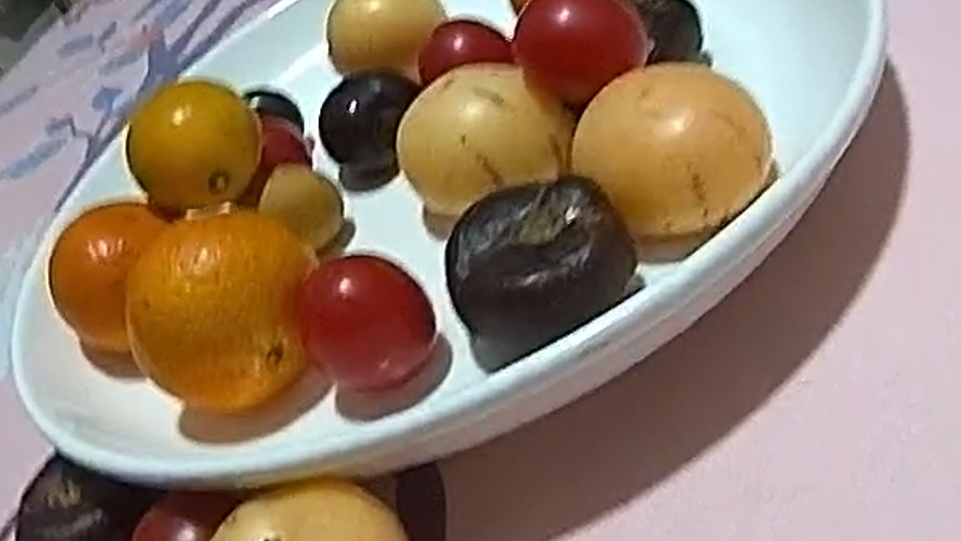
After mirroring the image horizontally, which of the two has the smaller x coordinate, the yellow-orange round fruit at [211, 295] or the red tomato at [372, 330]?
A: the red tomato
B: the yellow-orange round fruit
A: the red tomato
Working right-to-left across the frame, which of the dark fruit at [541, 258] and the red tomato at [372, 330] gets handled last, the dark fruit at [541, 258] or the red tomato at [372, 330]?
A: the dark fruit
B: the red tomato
B: the red tomato
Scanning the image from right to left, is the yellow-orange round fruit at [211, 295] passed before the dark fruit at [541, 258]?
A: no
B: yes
A: no
